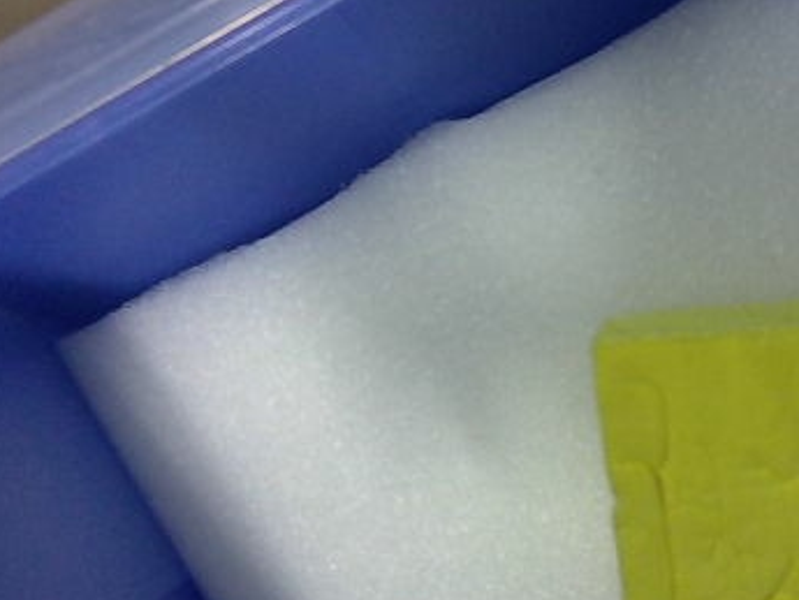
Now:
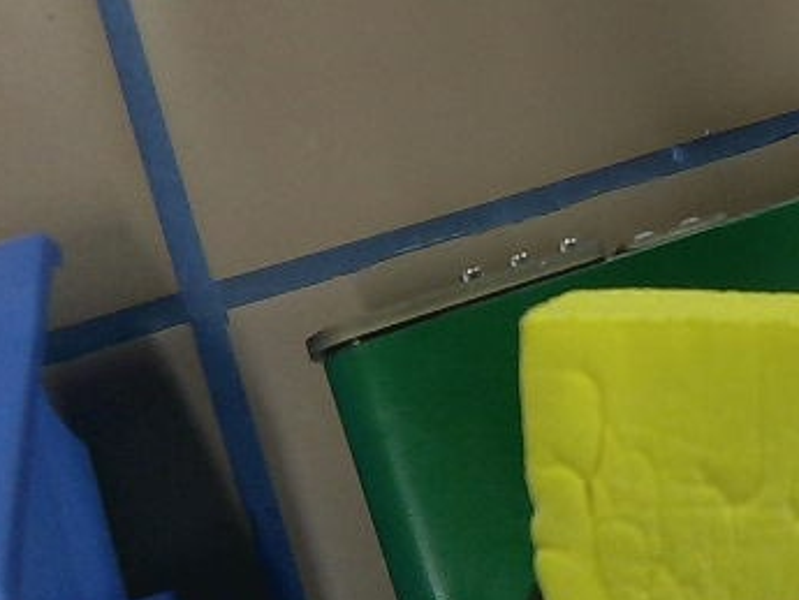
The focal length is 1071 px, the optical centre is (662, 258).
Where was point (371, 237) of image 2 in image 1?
out of view
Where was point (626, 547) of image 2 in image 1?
moved
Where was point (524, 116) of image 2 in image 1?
out of view
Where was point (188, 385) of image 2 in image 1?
out of view
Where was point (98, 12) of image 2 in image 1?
out of view
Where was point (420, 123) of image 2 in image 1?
out of view
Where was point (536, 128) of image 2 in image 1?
out of view
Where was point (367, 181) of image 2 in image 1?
out of view
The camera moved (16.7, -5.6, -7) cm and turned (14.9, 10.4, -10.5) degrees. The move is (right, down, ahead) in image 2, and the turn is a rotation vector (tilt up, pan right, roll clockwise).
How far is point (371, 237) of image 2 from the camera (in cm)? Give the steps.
Same point in image 1: out of view, so can't triangulate
Depth by eye ≈ 35.3 cm
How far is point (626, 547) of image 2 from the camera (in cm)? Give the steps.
Same point in image 1: it moved, so can't triangulate
Depth by eye ≈ 12.9 cm
